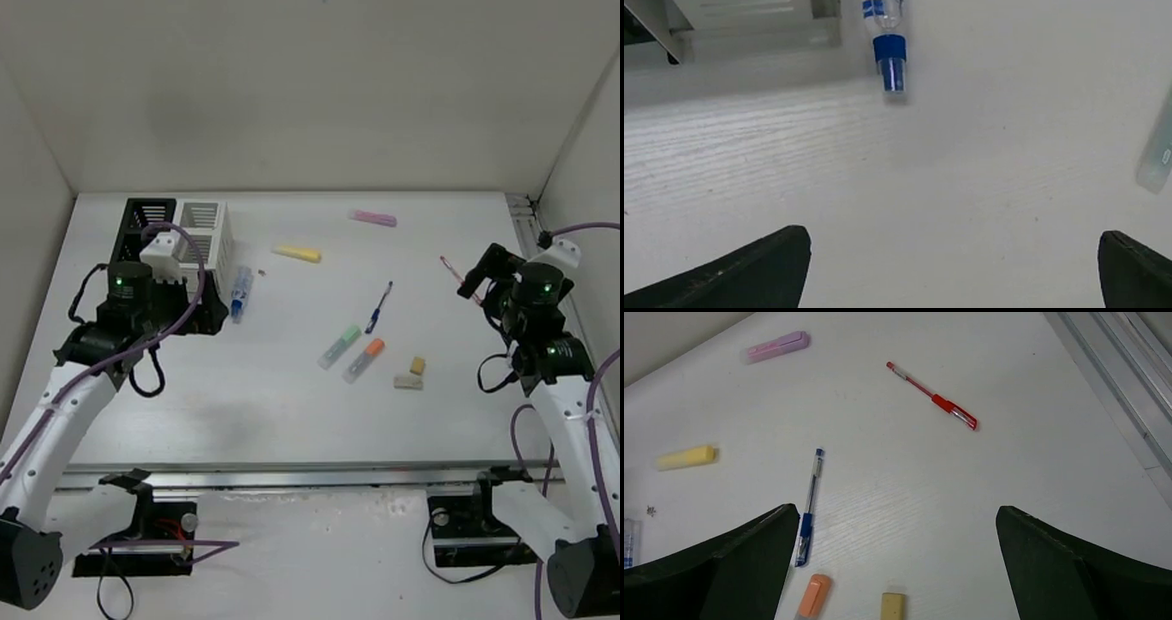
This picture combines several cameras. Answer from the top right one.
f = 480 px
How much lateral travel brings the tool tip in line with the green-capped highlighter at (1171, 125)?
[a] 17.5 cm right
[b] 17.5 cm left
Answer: a
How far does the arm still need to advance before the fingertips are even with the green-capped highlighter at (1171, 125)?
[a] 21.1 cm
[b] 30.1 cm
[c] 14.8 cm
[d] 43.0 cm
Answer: a
